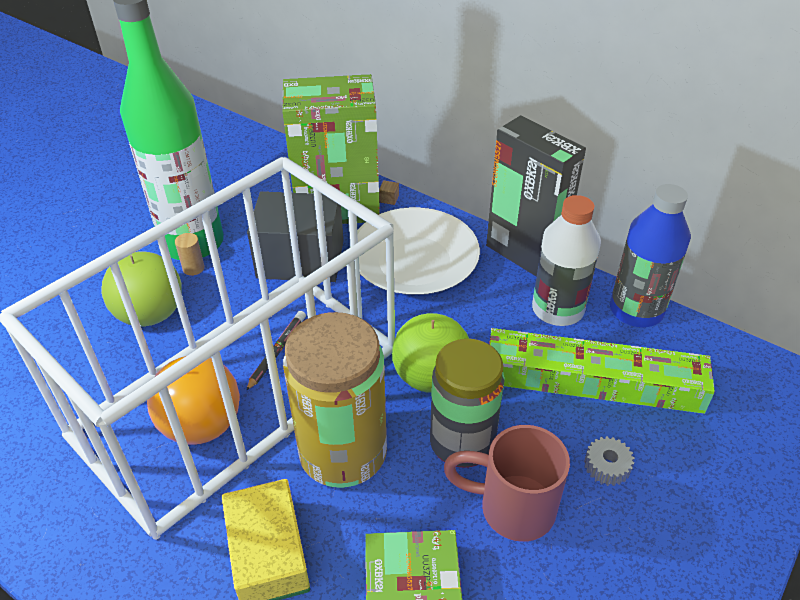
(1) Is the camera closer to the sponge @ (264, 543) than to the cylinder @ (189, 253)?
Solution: yes
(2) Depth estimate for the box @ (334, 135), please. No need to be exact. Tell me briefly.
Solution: About 0.88 meters from the camera.
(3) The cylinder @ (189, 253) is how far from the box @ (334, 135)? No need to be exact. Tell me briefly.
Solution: 0.21 meters or so.
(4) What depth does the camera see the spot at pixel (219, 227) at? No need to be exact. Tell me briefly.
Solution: 0.93 meters from the camera.
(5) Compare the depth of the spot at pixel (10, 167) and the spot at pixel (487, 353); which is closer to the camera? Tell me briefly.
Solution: Going with the spot at pixel (487, 353).
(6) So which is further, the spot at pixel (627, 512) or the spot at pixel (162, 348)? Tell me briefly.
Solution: The spot at pixel (162, 348), I'd say.
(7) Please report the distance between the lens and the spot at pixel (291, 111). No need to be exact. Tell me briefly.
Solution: Approximately 0.85 meters.
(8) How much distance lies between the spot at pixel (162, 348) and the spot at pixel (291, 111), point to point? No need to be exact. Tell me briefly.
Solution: Close to 0.29 meters.
